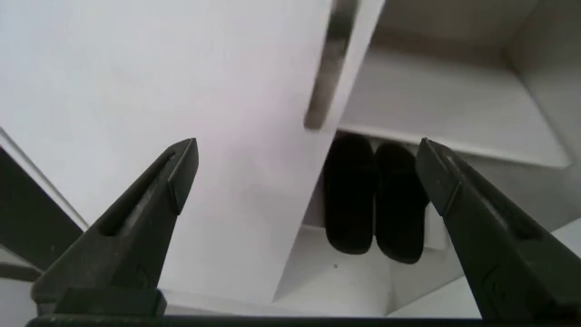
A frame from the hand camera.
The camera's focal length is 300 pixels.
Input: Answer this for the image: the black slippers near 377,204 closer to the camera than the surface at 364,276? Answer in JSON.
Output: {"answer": true}
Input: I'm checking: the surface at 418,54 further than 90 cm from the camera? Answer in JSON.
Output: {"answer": false}
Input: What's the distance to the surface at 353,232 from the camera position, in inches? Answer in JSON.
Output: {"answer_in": 16.7}
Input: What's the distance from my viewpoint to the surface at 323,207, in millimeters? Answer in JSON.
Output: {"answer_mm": 454}
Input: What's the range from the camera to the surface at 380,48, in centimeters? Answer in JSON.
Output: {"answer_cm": 39.2}
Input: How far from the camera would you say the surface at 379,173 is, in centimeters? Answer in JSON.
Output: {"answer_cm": 45.0}
